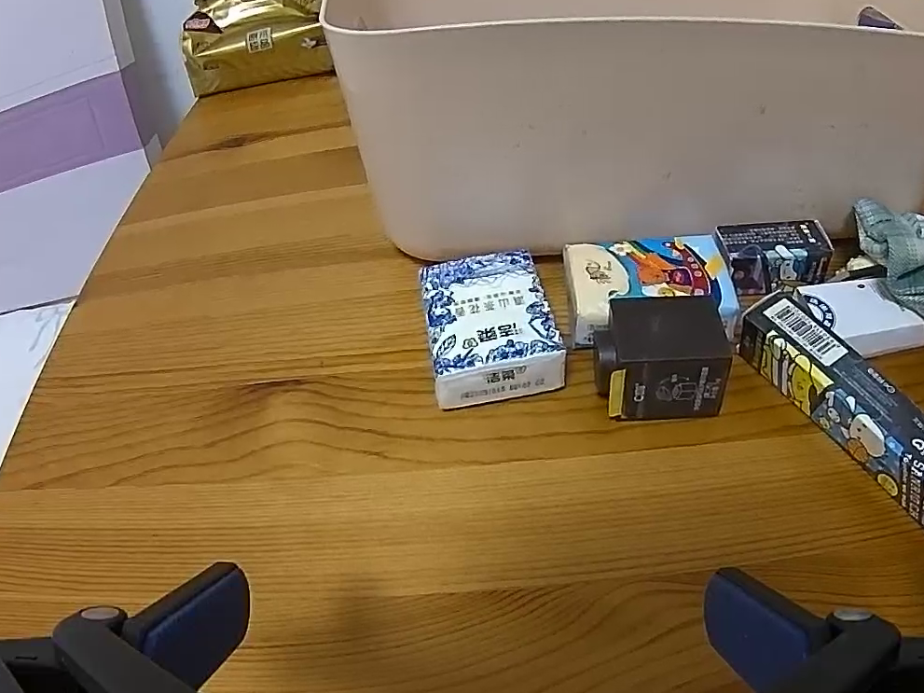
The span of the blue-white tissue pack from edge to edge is 4.7 centimetres.
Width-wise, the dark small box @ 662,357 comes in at 4.7 centimetres.
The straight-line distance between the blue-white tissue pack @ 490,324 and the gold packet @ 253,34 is 37.6 centimetres.
